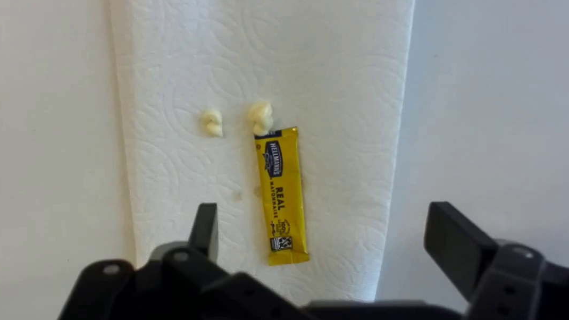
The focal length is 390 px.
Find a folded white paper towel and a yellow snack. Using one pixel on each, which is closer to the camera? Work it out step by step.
Folded white paper towel: at (328, 53), depth ≈ 23.3 cm
Yellow snack: at (283, 201), depth ≈ 27.1 cm
Depths: 23.3 < 27.1
Closer: folded white paper towel
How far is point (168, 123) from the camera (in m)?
0.257
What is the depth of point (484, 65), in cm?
24.3
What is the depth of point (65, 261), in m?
0.295
